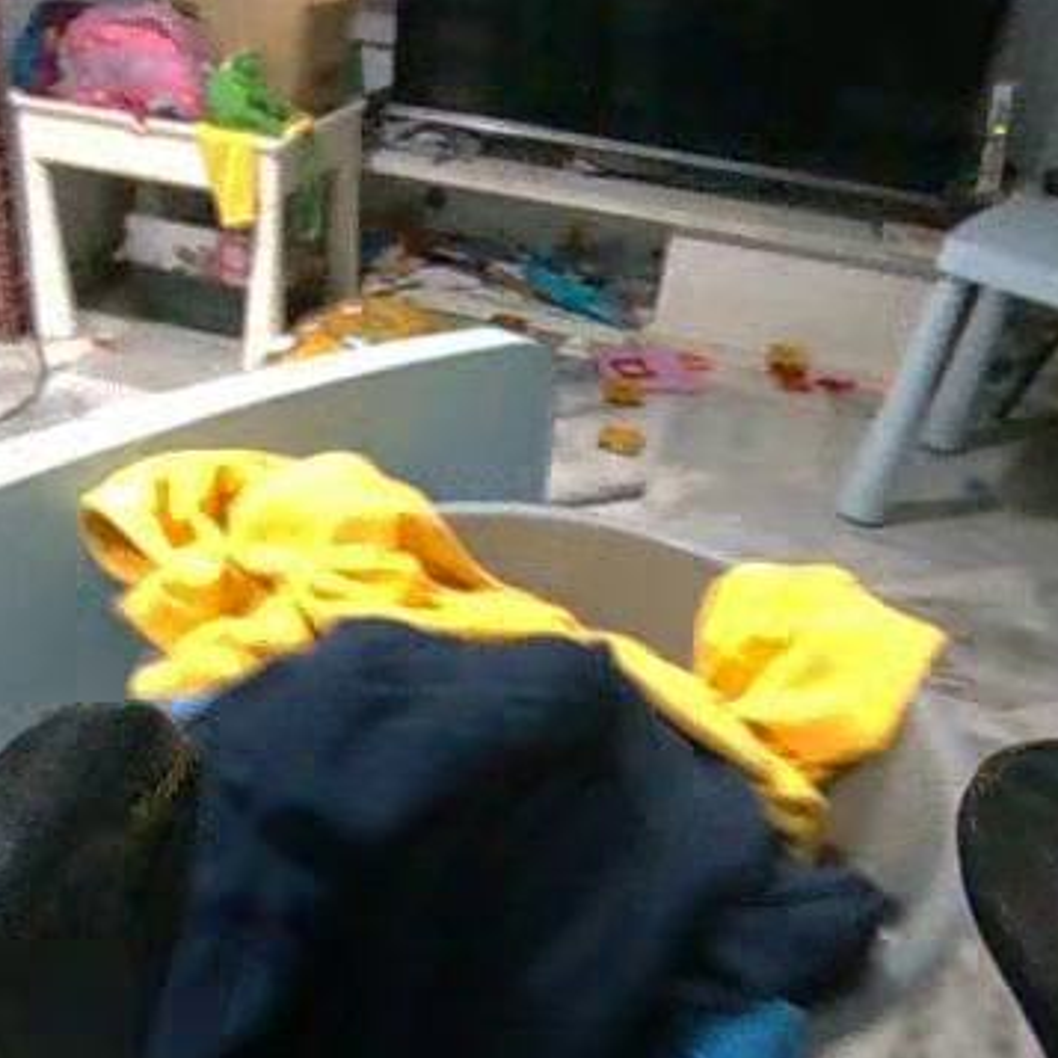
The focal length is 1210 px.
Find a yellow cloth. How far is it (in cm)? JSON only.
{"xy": [244, 552], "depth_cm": 43.5}
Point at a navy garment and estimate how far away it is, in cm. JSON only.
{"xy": [466, 863], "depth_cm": 30.0}
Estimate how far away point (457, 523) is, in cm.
57.6
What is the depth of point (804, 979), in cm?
32.3
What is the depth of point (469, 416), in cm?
62.5
